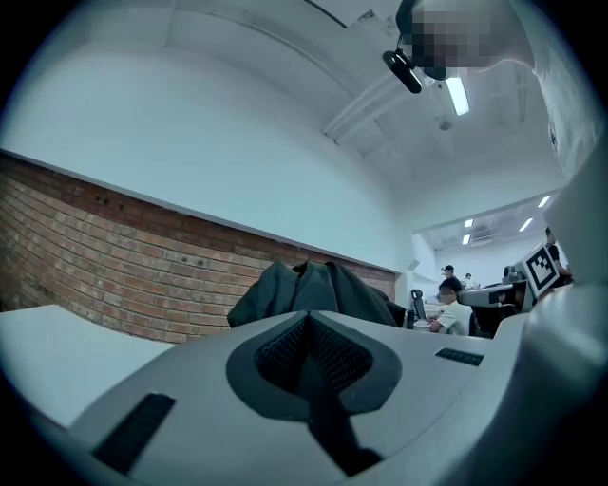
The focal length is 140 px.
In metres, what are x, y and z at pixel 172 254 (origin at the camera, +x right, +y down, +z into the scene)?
(-0.670, 0.063, 0.573)

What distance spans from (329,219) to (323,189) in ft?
0.897

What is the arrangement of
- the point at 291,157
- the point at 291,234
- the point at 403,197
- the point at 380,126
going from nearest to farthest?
the point at 291,234 → the point at 291,157 → the point at 380,126 → the point at 403,197

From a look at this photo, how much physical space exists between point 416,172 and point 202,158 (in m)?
3.180

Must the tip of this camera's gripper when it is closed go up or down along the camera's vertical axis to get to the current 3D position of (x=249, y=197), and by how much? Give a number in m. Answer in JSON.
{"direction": "up", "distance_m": 0.307}

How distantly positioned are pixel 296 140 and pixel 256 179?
0.622 metres

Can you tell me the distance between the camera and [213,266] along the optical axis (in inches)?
27.21

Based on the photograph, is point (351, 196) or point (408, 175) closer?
point (351, 196)

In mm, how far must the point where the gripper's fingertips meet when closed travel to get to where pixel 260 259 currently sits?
804

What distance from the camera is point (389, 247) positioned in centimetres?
179.4

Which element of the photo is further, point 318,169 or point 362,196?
point 362,196

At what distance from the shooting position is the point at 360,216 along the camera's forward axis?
1460 mm

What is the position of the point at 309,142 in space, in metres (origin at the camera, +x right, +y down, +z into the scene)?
(0.040, -0.940, 1.194)

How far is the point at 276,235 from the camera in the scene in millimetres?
840

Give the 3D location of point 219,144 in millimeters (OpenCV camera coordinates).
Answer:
(-515, -593, 695)

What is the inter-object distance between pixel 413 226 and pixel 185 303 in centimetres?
286.4

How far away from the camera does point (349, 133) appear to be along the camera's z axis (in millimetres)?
1366

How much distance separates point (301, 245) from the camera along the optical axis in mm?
963

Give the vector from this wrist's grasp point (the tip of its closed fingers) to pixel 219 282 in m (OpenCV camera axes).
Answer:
(-0.466, 0.163, 0.584)

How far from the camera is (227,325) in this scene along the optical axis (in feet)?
2.176

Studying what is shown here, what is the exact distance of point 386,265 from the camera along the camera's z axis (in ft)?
5.394

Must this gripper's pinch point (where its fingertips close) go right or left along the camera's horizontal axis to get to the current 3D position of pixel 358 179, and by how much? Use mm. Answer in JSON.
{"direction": "right", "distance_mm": 652}

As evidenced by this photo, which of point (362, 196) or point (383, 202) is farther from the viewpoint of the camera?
point (383, 202)

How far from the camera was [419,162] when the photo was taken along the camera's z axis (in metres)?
1.938

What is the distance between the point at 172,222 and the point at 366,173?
2182 mm

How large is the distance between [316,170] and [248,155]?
0.598 metres

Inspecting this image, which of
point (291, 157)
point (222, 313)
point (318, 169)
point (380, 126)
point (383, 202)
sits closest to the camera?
point (222, 313)
